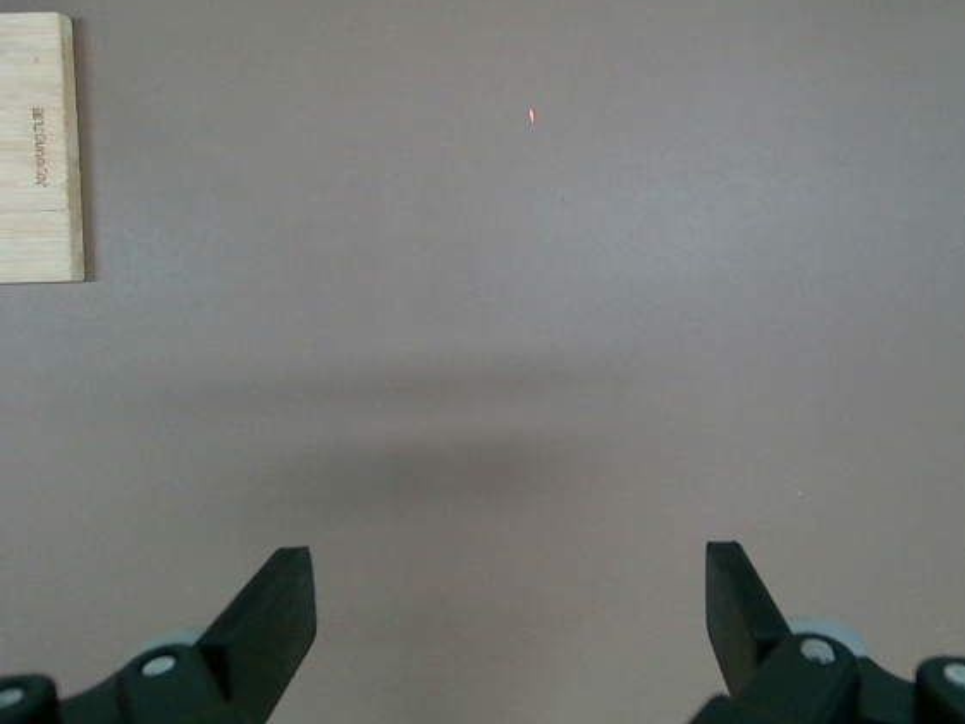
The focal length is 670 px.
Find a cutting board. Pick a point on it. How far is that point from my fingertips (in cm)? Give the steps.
Where the fingertips would meet: pixel (510, 556), depth ≈ 16.4 cm
Cutting board: pixel (40, 160), depth ≈ 58.4 cm
Ahead = object depth - fingertip depth = 58.4 - 16.4 = 42.0 cm
Right of the fingertips ≈ -44.5 cm
Down from the fingertips ≈ -19.6 cm
Distance = √(ahead² + right² + down²) = √(42.0² + (-44.5)² + (-19.6)²) = 64.3 cm
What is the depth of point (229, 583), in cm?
61.9
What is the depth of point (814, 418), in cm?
59.6
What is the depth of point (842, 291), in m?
0.591
